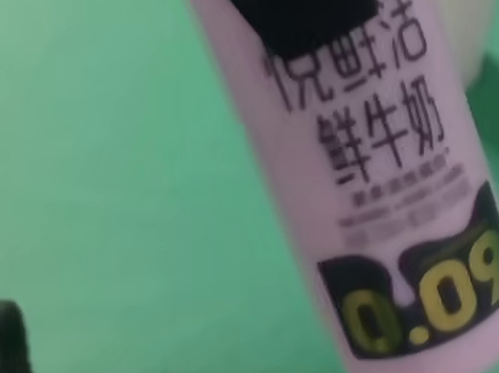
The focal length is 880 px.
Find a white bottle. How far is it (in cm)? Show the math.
Position in the image: (361, 128)
Endpoints: (267, 176), (463, 94)
Size in the image = sqrt((463 - 267)^2 + (176 - 94)^2) = 212 px
Actual size ≈ 4.3 cm
Depth = focal length * actual size / size in the image = 880 * 4.3 / 212 = 17.8 cm
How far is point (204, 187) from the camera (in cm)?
43.2
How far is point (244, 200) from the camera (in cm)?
42.8
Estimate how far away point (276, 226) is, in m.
0.421
